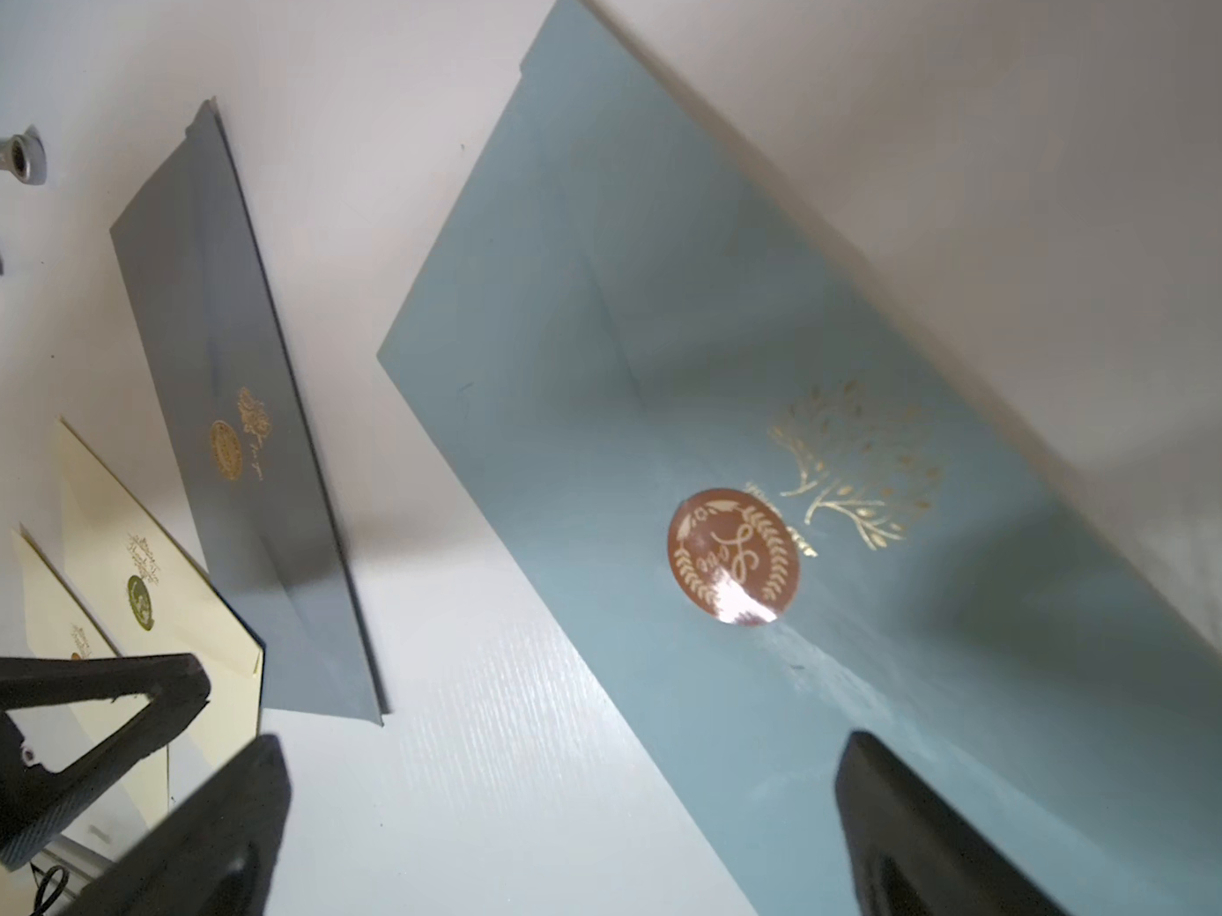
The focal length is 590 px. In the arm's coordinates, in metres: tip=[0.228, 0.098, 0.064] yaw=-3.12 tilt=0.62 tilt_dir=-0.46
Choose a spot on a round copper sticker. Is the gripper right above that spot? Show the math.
Round copper sticker: pixel (732, 554)
Going straight down, the gripper lands at: (688, 618)
Offset right in the picture ≈ 0.010 m
Offset up in the picture ≈ 0.018 m
Picture right, in the arm's axes = (cos(yaw), sin(yaw)) = (cos(-3.12), sin(-3.12)) = (-1.000, -0.022)
Picture up, in the arm's axes = (-sin(yaw), cos(yaw)) = (0.022, -1.000)
Move = offset right × picture right + offset up × picture up = 0.010 × (-1.000, -0.022) + 0.018 × (0.022, -1.000) = (-0.010, -0.018) m
New position = tip + move = (0.228, 0.098) + (-0.010, -0.018) = (0.218, 0.080) m
Length of the move = √((-0.010)² + (-0.018)²) = 0.021 m
Lined up (within 0.02 m)? 0.021 ≥ 0.02, so no
